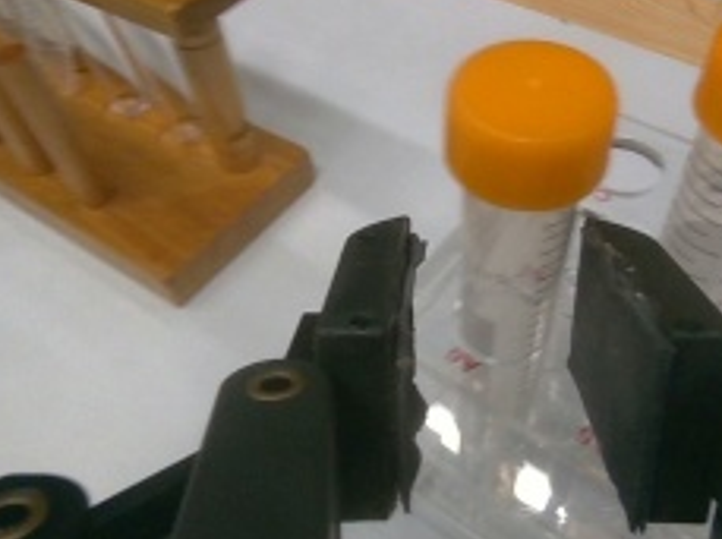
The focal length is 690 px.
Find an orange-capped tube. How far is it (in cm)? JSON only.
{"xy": [534, 102], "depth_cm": 8.0}
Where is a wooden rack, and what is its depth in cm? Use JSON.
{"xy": [162, 187], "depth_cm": 22.7}
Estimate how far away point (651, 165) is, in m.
0.25
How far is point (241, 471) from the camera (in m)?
0.06
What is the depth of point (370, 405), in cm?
7.5
